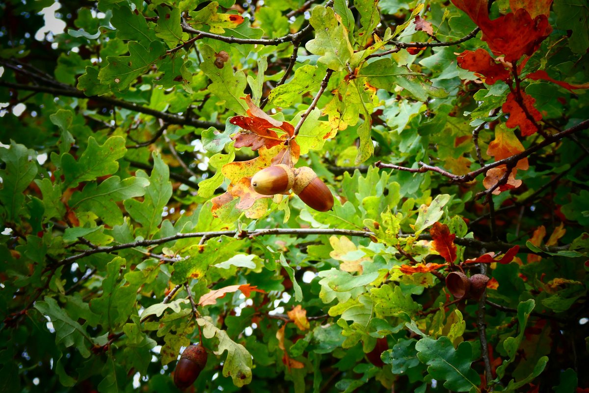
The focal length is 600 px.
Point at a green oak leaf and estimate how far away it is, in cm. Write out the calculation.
Position in the image: (398, 77)
Edges: (362, 67), (447, 94)
Apparent size = √((447 − 362)² + (94 − 67)²) = 89 px
Physical size ≈ 5.4 cm
Depth = focal length × physical size / apparent size = 600 × 5.4 / 89 = 36.4 cm
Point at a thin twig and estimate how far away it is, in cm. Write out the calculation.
Position in the image: (314, 102)
Edges: (292, 137), (332, 70)
Apparent size = √((332 − 292)² + (137 − 70)²) = 78 px
Physical size ≈ 4.6 cm
Depth = focal length × physical size / apparent size = 600 × 4.6 / 78 = 35.4 cm
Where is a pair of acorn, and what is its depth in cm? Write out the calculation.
Position in the image: (295, 182)
Edges: (254, 174), (333, 197)
Apparent size = √((333 − 254)² + (197 − 174)²) = 82 px
Physical size ≈ 4.6 cm
Depth = focal length × physical size / apparent size = 600 × 4.6 / 82 = 33.7 cm
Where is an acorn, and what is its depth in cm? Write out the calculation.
Position in the image: (312, 189)
Edges: (294, 168), (329, 210)
Apparent size = √((329 − 294)² + (210 − 168)²) = 55 px
Physical size ≈ 3.1 cm
Depth = focal length × physical size / apparent size = 600 × 3.1 / 55 = 33.8 cm
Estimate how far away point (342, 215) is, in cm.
46.0
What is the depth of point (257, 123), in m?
0.34
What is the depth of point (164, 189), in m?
0.50
